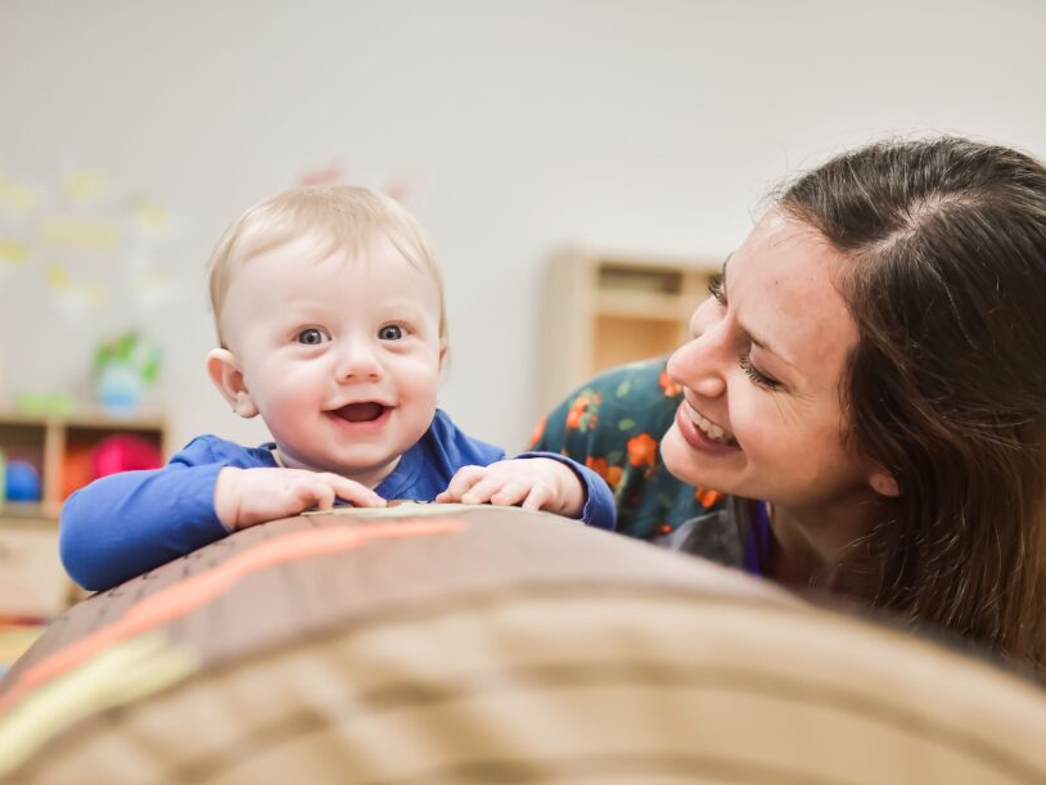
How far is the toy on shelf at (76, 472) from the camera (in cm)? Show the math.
Opposite edges: (68, 447), (64, 500)
Actual span: about 18.2 cm
Apparent span = sqrt((68 - 64)^2 + (500 - 447)^2) = 53 px
Focal length: about 1120 px
Depth = focal length * actual span / apparent span = 1120 * 18.2 / 53 = 384.6 cm
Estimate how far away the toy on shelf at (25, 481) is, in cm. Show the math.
Opposite edges: (23, 459), (23, 503)
Actual span: about 14.9 cm
Apparent span = 503 - 459 = 44 px
Depth = focal length * actual span / apparent span = 1120 * 14.9 / 44 = 379.3 cm
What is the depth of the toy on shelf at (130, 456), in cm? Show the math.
Opposite edges: (90, 460), (160, 447)
Actual span: about 23.9 cm
Apparent span = sqrt((160 - 90)^2 + (460 - 447)^2) = 71 px
Depth = focal length * actual span / apparent span = 1120 * 23.9 / 71 = 377.0 cm
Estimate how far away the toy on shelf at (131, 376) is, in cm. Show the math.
Opposite edges: (126, 329), (126, 414)
Actual span: about 29.7 cm
Apparent span = 414 - 329 = 85 px
Depth = focal length * actual span / apparent span = 1120 * 29.7 / 85 = 391.3 cm
